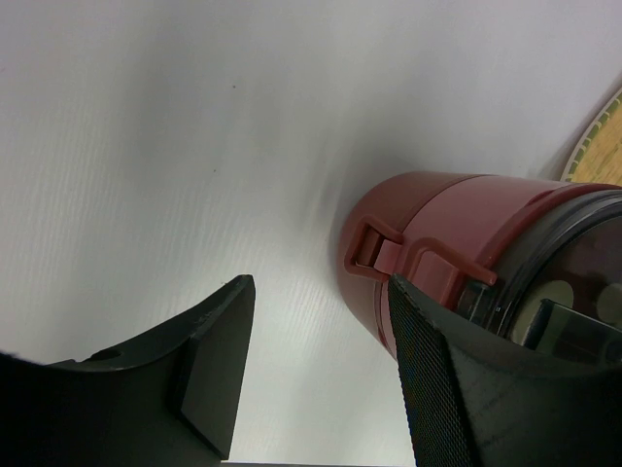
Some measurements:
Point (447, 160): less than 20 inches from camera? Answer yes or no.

Yes

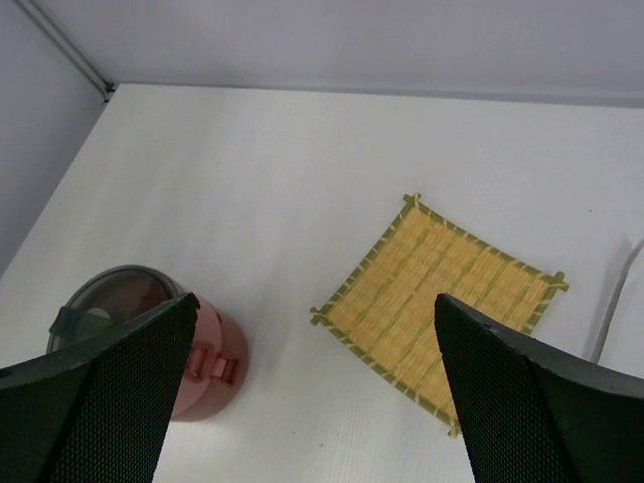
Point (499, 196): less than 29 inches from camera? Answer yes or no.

Yes

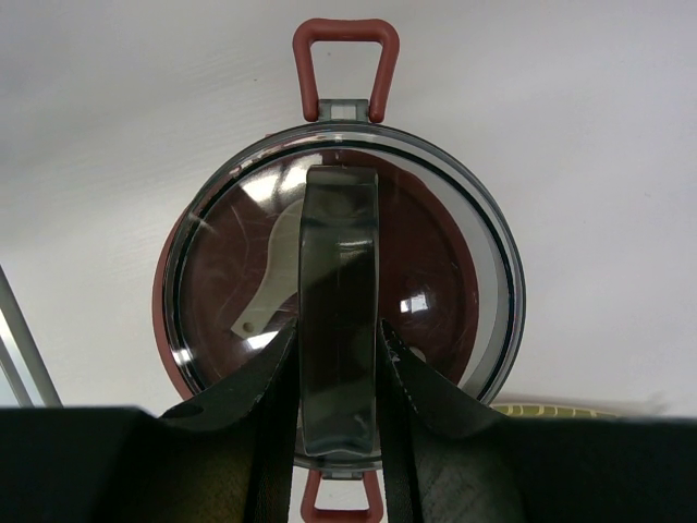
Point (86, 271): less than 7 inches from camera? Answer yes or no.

No

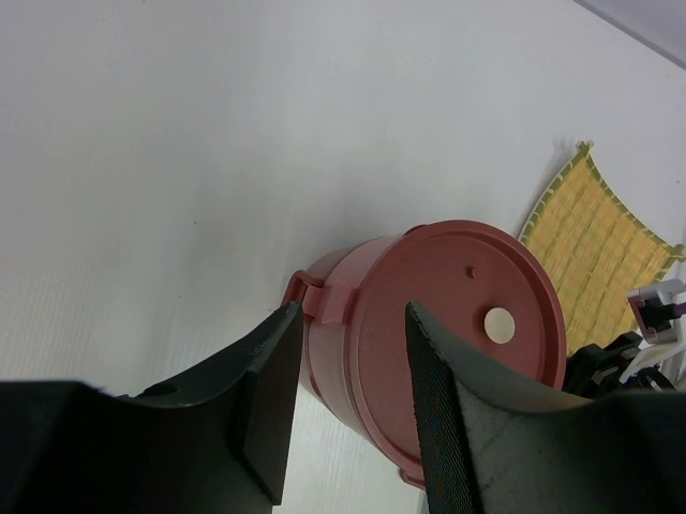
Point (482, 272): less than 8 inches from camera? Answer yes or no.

No

